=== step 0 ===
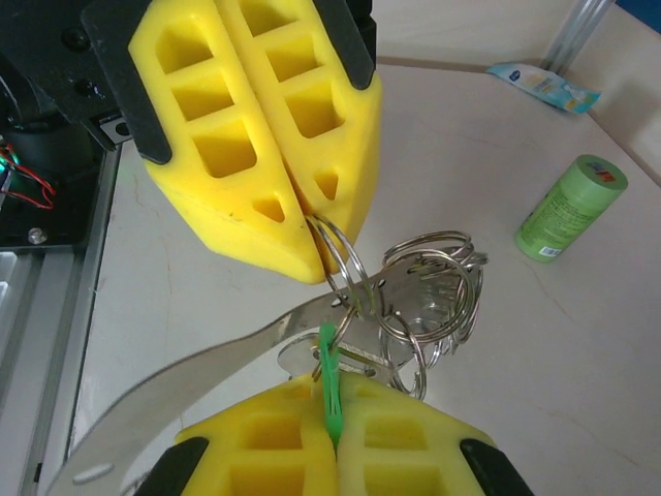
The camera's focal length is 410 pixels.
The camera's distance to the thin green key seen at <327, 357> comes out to 7.9 centimetres.
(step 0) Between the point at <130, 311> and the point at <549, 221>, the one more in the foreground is the point at <130, 311>.
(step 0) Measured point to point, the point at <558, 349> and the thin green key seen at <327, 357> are 35.8 centimetres apart.
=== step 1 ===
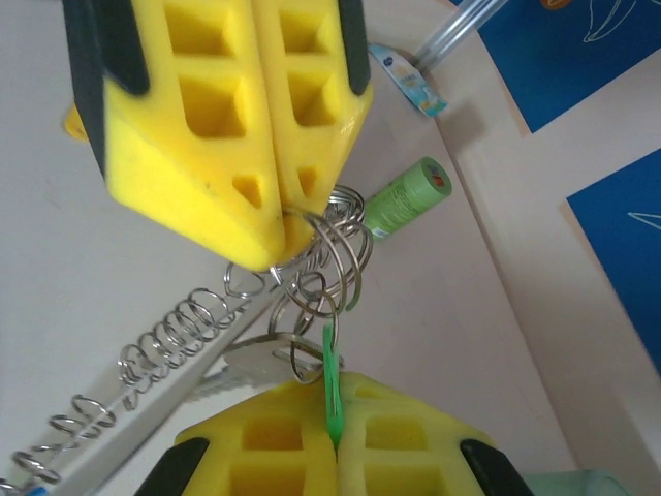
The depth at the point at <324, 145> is 8.0 centimetres.
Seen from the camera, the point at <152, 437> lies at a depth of 25.4 centimetres.
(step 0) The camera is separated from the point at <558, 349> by 36.2 centimetres.
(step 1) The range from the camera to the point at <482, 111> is 73.4 centimetres.
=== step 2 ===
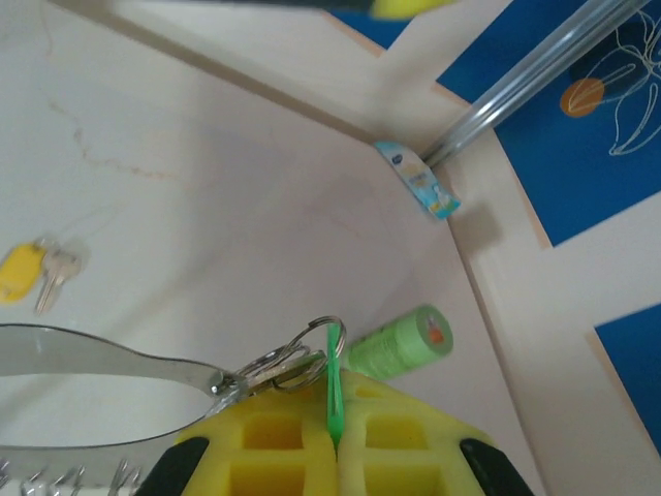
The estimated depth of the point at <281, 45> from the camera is 56.5 centimetres.
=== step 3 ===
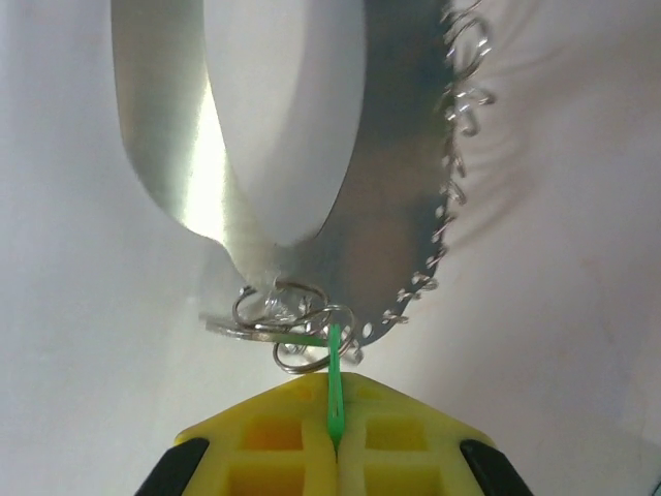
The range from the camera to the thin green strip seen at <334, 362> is 8.1 centimetres.
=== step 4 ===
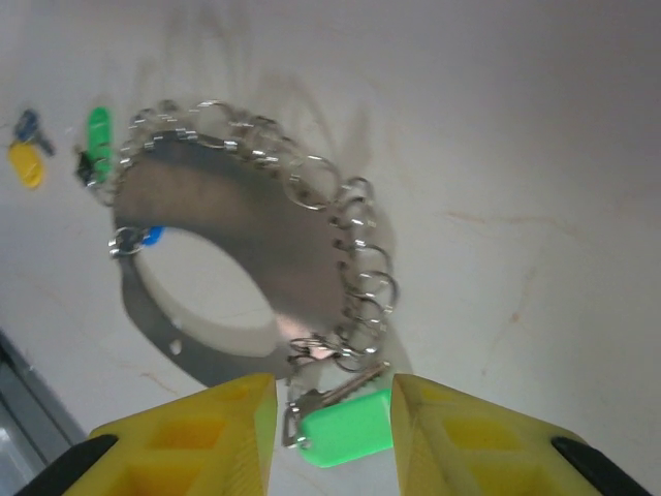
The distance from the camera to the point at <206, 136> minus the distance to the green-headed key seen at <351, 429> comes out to 6.1 centimetres.
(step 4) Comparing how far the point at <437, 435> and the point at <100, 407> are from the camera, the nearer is the point at <437, 435>.
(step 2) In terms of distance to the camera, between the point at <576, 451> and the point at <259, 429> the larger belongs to the point at <576, 451>.
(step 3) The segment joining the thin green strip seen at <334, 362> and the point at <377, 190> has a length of 8.9 centimetres.
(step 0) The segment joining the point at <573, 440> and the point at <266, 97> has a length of 35.5 centimetres.
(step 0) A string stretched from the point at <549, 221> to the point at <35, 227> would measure 46.2 centimetres.
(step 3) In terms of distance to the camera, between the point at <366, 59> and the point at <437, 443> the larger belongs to the point at <366, 59>.
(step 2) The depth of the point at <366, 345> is 39.5 centimetres.
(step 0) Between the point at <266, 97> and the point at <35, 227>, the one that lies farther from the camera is the point at <35, 227>.
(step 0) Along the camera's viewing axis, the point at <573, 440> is 31.1 centimetres out.
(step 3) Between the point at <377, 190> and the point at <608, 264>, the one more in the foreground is the point at <377, 190>.
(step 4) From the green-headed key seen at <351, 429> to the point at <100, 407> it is 18.0 centimetres.
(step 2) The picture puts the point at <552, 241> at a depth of 59.8 centimetres.
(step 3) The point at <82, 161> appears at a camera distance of 11.1 centimetres.
